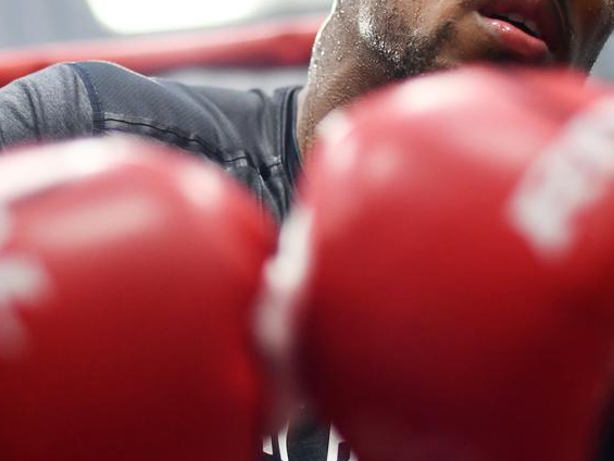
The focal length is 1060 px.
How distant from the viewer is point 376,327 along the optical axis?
415 millimetres

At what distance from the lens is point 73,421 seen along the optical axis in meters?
0.41

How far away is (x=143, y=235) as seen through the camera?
438 mm

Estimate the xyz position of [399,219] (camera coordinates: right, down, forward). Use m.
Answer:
(0.04, 0.00, 0.43)

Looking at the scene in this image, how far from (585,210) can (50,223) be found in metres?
0.22

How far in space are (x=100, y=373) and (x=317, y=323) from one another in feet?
0.29

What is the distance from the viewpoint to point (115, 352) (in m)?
0.42

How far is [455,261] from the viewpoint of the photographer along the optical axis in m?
0.41

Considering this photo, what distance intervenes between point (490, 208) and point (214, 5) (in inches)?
115

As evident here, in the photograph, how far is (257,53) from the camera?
1446 millimetres

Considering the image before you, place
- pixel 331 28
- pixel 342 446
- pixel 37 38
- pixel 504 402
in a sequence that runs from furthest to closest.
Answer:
pixel 37 38 > pixel 331 28 > pixel 342 446 > pixel 504 402

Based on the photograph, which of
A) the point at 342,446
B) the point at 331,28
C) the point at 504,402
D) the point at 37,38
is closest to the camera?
the point at 504,402

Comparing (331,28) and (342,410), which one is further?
(331,28)

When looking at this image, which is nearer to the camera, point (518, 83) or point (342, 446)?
point (518, 83)

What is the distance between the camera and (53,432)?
41 cm

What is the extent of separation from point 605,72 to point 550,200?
2.97 metres

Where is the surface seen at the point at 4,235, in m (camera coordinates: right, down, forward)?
(-0.12, 0.00, 0.43)

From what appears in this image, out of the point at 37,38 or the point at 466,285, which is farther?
the point at 37,38

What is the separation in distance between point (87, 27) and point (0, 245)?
9.73 feet

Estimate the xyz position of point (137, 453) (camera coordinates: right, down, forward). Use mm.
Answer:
(-66, 87, 417)

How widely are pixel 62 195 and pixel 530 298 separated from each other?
20 centimetres

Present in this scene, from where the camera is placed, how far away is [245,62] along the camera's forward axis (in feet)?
4.79

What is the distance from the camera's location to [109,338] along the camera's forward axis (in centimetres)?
42
